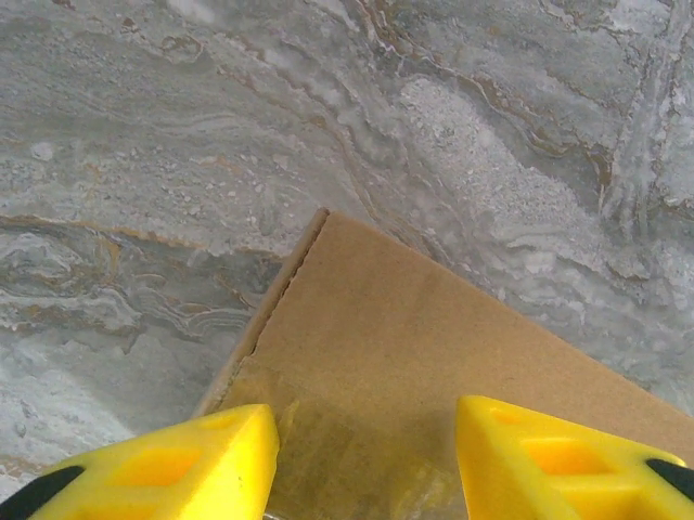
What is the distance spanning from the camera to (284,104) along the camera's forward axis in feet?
0.836

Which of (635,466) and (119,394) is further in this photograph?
(119,394)

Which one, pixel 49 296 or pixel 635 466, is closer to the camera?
pixel 635 466

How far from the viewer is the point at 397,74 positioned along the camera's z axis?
0.891 ft

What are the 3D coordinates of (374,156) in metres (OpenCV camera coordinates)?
(0.014, -0.065, 0.267)

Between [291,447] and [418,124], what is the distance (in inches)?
8.93

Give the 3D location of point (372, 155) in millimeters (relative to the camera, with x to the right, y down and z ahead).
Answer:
(13, -66, 266)

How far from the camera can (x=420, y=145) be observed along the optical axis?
274 millimetres

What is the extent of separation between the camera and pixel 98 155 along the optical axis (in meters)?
0.231

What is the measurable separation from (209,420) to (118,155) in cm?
20.5

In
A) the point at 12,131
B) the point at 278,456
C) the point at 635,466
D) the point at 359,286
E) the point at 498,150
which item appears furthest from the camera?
the point at 498,150

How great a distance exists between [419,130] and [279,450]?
22.6 centimetres

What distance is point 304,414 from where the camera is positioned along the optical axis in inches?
4.01

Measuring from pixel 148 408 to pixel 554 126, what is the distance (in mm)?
317

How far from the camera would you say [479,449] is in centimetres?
7.6

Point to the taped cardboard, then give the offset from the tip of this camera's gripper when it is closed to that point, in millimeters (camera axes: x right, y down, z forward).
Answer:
(434,358), offset (20, -10, 18)

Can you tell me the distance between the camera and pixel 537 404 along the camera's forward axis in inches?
4.25

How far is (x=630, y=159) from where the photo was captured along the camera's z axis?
1.022ft
